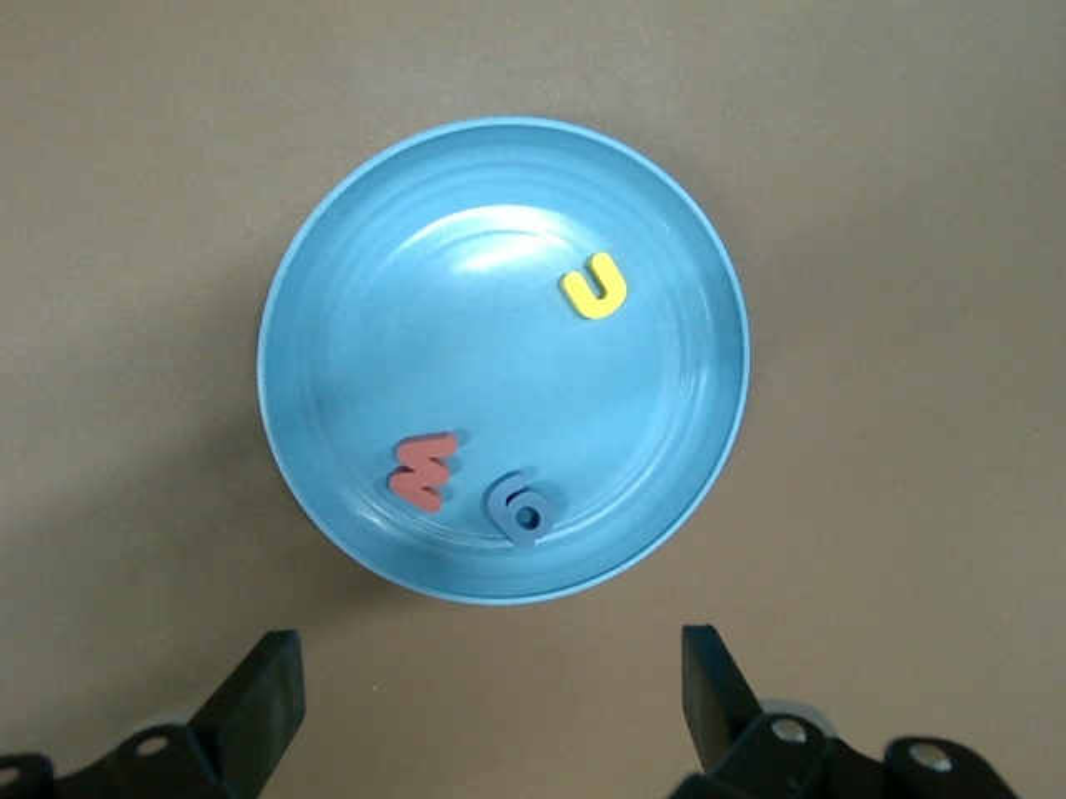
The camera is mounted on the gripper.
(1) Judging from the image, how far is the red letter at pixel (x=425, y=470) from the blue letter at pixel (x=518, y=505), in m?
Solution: 0.044
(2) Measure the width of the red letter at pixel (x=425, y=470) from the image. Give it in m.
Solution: 0.024
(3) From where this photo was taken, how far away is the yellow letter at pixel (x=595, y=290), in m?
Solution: 0.274
